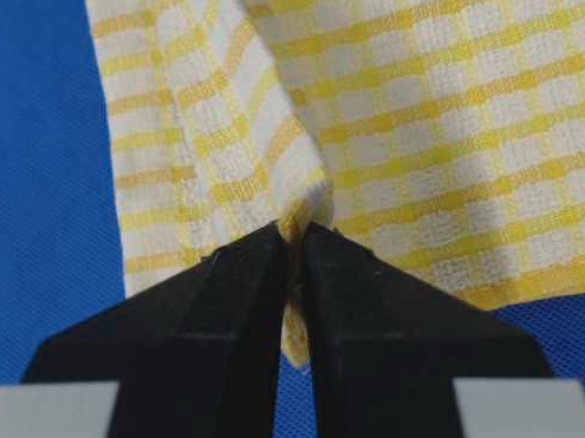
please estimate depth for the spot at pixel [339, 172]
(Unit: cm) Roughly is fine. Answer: approximately 22 centimetres
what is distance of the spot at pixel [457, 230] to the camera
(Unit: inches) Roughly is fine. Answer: approximately 8 inches
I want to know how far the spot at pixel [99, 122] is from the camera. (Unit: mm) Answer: approximately 246 millimetres
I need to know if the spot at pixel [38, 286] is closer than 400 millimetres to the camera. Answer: yes
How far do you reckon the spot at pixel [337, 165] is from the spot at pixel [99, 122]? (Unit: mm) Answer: approximately 81 millimetres
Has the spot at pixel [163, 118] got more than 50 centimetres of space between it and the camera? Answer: no
